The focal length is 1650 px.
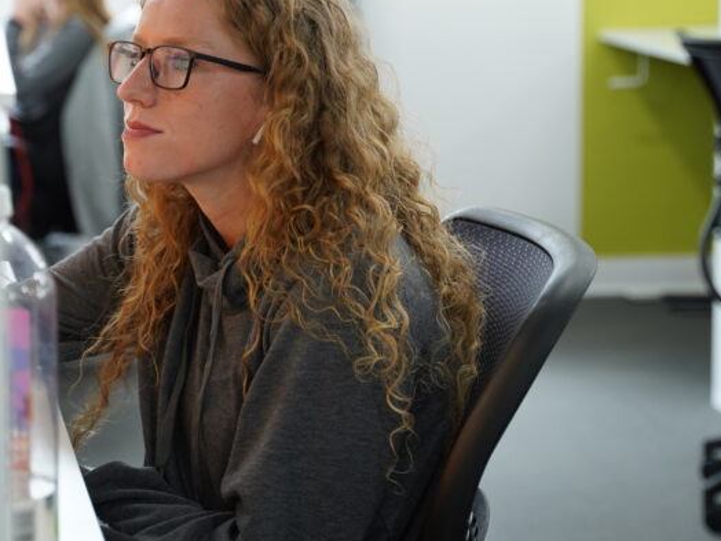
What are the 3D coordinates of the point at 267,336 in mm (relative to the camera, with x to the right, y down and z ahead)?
(-78, 56, 1400)

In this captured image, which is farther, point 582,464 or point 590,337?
point 590,337

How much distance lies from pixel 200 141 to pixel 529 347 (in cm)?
37

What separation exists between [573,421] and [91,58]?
151 cm

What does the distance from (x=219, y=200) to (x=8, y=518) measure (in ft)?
2.75

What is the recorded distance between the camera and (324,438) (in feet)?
4.33

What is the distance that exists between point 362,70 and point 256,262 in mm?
227

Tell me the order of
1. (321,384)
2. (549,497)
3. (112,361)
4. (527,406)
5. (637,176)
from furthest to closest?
(637,176)
(527,406)
(549,497)
(112,361)
(321,384)

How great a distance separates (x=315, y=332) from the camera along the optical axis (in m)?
1.35

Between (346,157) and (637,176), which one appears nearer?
(346,157)

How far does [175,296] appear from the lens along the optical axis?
1.57 m

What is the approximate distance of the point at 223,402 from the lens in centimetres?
144

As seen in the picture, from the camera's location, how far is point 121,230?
1.69 m

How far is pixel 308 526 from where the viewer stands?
1.30 metres

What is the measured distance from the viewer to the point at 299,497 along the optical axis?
130 centimetres

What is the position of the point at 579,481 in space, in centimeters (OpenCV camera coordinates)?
(47, 45, 355)

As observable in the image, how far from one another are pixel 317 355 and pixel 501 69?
4053 mm

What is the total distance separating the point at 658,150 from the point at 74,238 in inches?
77.0

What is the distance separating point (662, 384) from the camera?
14.1ft

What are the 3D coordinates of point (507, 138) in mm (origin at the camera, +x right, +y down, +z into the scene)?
(475, -428, 5342)

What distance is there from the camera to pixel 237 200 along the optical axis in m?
1.53

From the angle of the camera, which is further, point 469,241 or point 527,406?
point 527,406

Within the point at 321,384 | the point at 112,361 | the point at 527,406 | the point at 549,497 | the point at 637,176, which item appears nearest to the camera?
the point at 321,384
